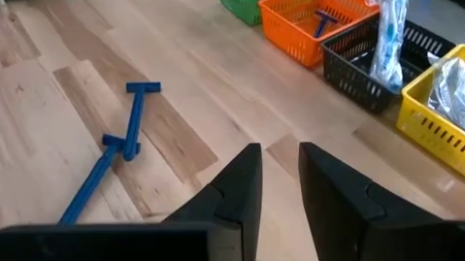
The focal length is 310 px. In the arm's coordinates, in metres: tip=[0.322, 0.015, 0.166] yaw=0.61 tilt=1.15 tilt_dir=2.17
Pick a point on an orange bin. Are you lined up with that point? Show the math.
Orange bin: pixel (348, 12)
Going straight down, the gripper lands: below the image
Error right in the image: about 0.139 m
Error up in the image: about 0.381 m
Image right, in the arm's axes = (cos(yaw), sin(yaw)) = (cos(0.61), sin(0.61)) = (0.820, 0.573)
Image up, in the arm's axes = (-sin(yaw), cos(yaw)) = (-0.573, 0.820)
Move = error right * image right + error up * image up = 0.139 * (0.820, 0.573) + 0.381 * (-0.573, 0.820) = (-0.104, 0.392) m
Goal = tip + move = (0.322, 0.015) + (-0.104, 0.392) = (0.218, 0.407) m
Distance to move = sqrt((-0.104)^2 + 0.392^2) = 0.406 m
Lined up (within 0.02 m)? 0.406 >= 0.02, so no
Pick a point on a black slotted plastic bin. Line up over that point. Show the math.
Black slotted plastic bin: pixel (348, 48)
Going straight down, the gripper lands: below the image
Error right in the image: about 0.120 m
Error up in the image: about 0.289 m
Image right, in the arm's axes = (cos(yaw), sin(yaw)) = (cos(0.61), sin(0.61)) = (0.820, 0.573)
Image up, in the arm's axes = (-sin(yaw), cos(yaw)) = (-0.573, 0.820)
Move = error right * image right + error up * image up = 0.120 * (0.820, 0.573) + 0.289 * (-0.573, 0.820) = (-0.067, 0.306) m
Goal = tip + move = (0.322, 0.015) + (-0.067, 0.306) = (0.255, 0.321) m
Distance to move = sqrt((-0.067)^2 + 0.306^2) = 0.313 m
Lined up before moving (within 0.02 m)? 0.313 >= 0.02, so no
